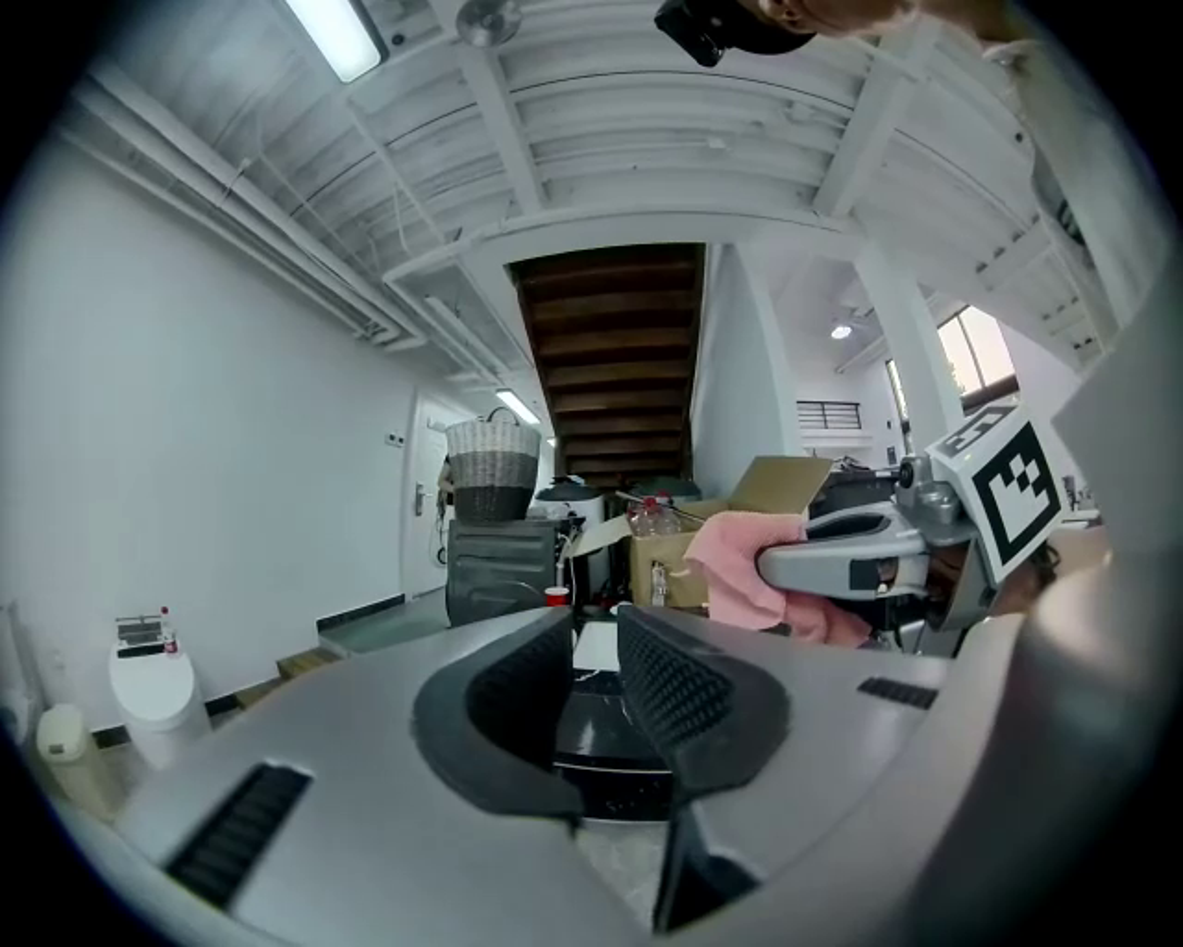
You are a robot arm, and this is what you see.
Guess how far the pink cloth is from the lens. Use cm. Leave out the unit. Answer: 17.9
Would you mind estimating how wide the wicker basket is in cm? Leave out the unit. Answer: 36.3
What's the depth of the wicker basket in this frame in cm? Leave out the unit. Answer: 109.2
